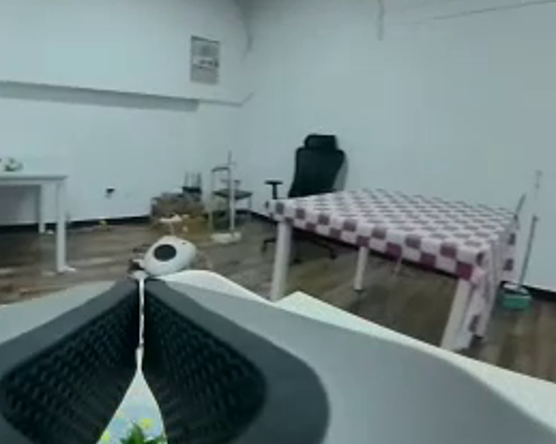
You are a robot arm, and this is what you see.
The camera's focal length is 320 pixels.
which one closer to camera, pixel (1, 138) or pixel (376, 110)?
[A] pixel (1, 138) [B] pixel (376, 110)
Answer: [A]
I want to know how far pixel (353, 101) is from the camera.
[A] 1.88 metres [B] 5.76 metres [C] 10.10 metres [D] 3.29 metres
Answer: [D]
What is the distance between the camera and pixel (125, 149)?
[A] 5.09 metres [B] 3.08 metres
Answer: [B]
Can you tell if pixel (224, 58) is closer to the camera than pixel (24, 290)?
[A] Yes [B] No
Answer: [B]
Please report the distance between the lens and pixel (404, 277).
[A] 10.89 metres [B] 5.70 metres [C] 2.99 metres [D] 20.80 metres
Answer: [C]
